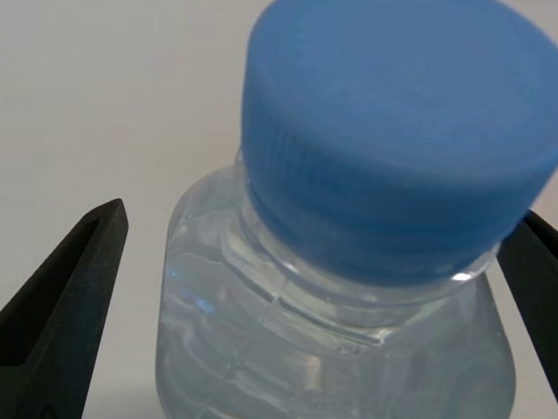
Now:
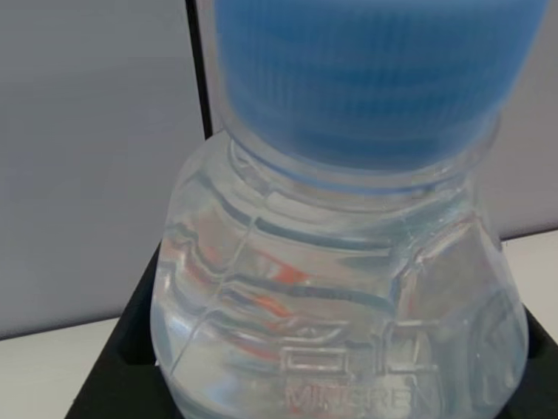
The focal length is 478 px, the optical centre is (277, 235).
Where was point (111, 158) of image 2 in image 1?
out of view
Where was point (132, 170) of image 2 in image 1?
out of view
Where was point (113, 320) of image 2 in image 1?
out of view
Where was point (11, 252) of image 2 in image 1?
out of view
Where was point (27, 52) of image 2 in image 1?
out of view
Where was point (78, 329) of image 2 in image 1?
out of view
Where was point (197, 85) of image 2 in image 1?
out of view
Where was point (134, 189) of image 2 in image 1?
out of view
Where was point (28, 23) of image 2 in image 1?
out of view
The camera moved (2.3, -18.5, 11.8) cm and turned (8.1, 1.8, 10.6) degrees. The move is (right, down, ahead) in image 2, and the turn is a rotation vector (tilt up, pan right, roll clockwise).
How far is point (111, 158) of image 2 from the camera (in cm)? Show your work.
Same point in image 1: out of view, so can't triangulate
Estimated depth ≈ 20.6 cm
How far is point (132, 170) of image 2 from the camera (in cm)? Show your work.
Same point in image 1: out of view, so can't triangulate
Estimated depth ≈ 21.4 cm
